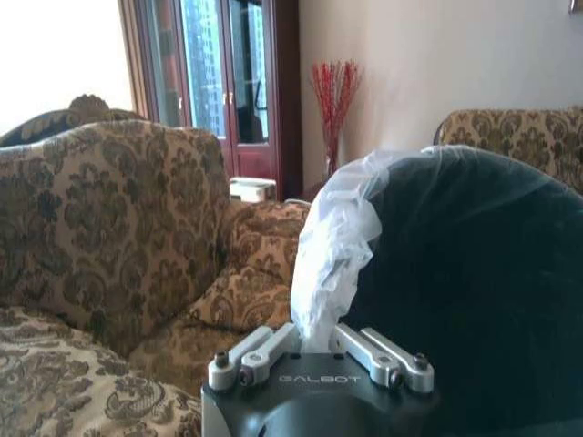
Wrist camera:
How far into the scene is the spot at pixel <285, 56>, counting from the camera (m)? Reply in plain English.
2.32 m.

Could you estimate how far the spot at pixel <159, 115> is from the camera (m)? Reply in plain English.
The camera is 2.89 m from the spot at pixel <159, 115>.

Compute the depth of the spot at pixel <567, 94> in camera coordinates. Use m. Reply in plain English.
Depth: 1.83 m.

